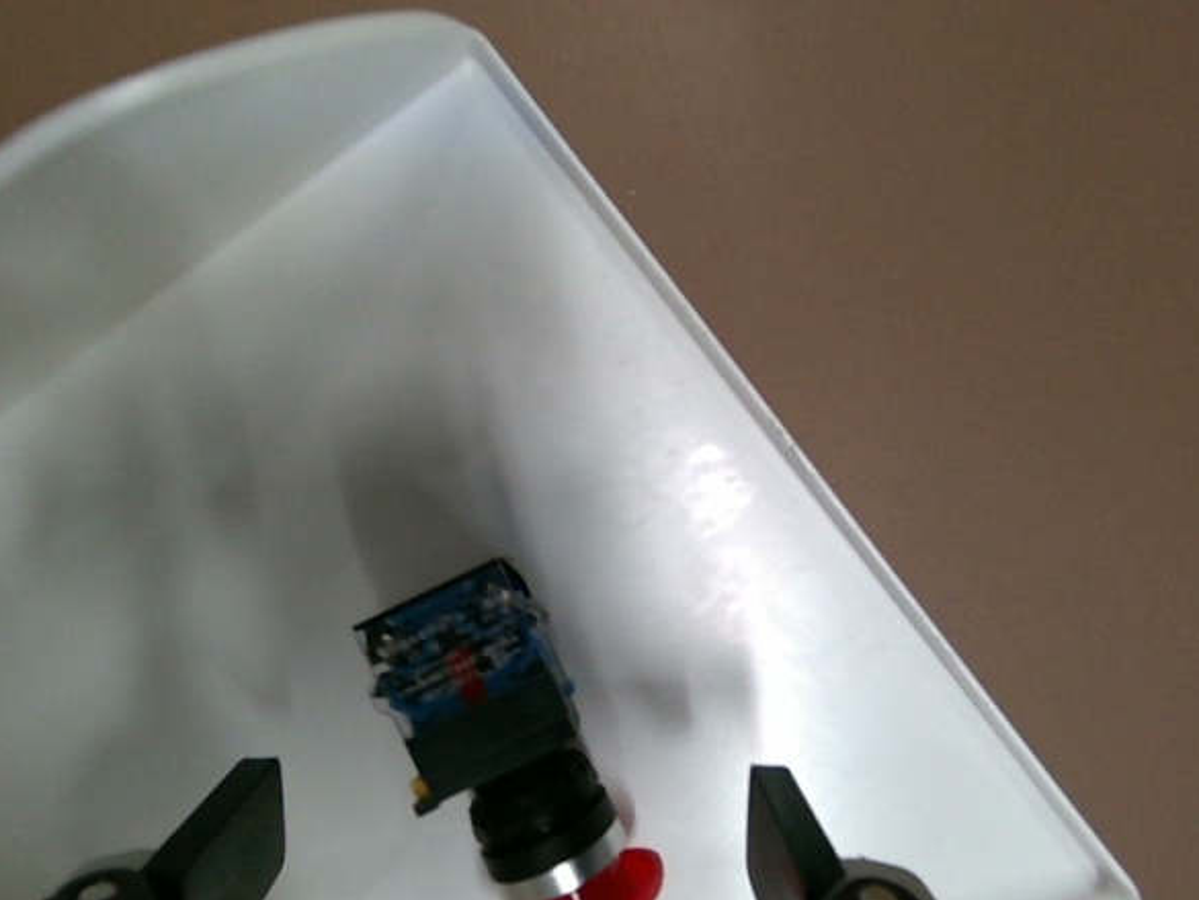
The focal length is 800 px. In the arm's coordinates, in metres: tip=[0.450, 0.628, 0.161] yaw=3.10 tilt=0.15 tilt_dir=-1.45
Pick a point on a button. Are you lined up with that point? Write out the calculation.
Button: at (494, 745)
Where the gripper would land: (522, 783)
Offset right in the picture ≈ -0.006 m
Offset up in the picture ≈ 0.008 m
Picture right, in the arm's axes = (cos(yaw), sin(yaw)) = (cos(3.10), sin(3.10)) = (-0.999, 0.042)
Picture up, in the arm's axes = (-sin(yaw), cos(yaw)) = (-0.042, -0.999)
Move = offset right * picture right + offset up * picture up = -0.006 * (-0.999, 0.042) + 0.008 * (-0.042, -0.999) = (0.006, -0.008) m
New position = tip + move = (0.450, 0.628) + (0.006, -0.008) = (0.456, 0.620) m
Length of the move = sqrt(0.006^2 + (-0.008)^2) = 0.010 m
Lined up (within 0.02 m)? 0.010 < 0.02, so yes
